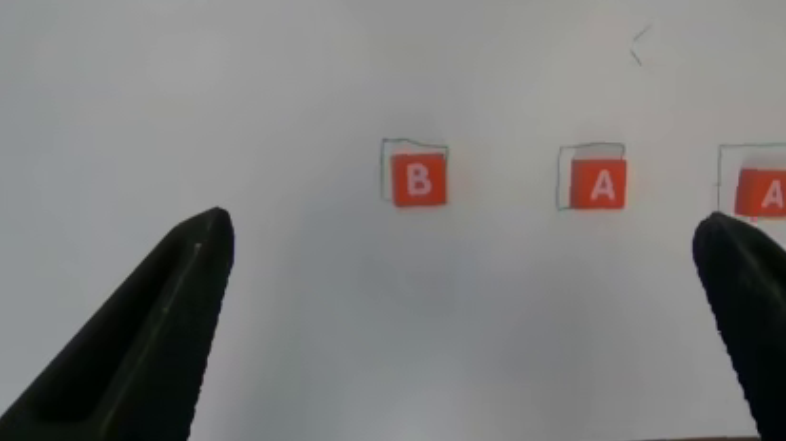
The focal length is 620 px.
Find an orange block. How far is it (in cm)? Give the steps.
Position in the image: (419, 170)
Edge pixels: (393, 181), (447, 178)
Apparent size = sqrt((447 - 393)^2 + (181 - 178)^2) = 54 px
True size: about 3.1 cm
Distance from the camera = focal length * true size / apparent size = 620 * 3.1 / 54 = 35.6 cm
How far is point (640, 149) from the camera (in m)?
0.385
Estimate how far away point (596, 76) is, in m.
0.372
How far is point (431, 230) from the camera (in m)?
0.378
